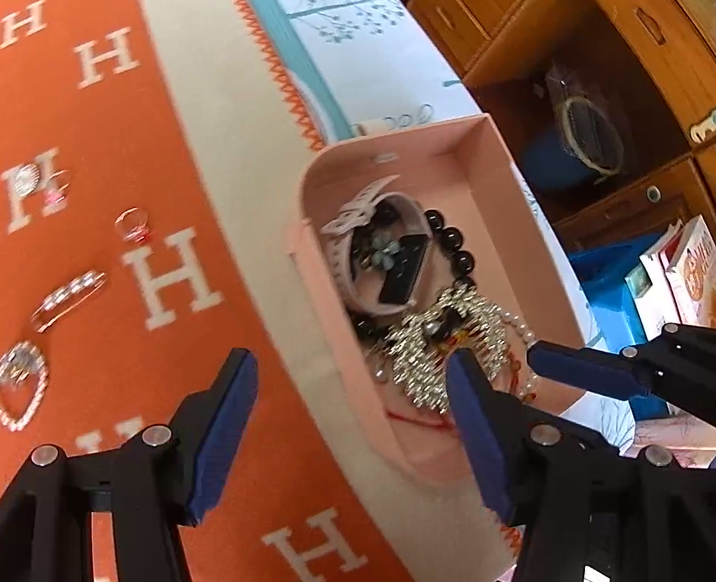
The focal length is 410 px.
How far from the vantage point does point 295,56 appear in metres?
0.253

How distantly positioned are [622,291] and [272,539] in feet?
1.997

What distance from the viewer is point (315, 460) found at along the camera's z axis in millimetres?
211

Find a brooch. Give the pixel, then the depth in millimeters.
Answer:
(32,182), 190 millimeters

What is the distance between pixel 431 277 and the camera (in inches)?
9.56

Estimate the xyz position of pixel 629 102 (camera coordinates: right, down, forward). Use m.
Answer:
(0.837, -0.546, 0.937)

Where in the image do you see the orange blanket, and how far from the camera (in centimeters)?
[152,145], 21.6 centimeters

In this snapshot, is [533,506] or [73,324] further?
[73,324]

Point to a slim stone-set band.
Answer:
[68, 296]

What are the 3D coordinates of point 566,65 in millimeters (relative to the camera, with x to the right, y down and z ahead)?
(607, -628, 921)

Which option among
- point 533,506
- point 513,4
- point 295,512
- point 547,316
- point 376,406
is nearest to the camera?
point 533,506

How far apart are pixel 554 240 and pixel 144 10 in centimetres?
36.7

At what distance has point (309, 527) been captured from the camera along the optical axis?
0.666ft

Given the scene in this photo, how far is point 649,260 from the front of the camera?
53.2 cm

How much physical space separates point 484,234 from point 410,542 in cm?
20.5

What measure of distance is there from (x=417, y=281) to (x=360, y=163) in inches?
2.83

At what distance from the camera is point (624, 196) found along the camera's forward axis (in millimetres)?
790

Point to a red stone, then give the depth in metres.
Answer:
(136, 226), 0.207 metres

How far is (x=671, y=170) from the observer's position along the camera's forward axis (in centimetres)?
64.2

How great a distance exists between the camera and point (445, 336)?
0.726 feet

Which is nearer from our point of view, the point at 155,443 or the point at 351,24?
the point at 155,443
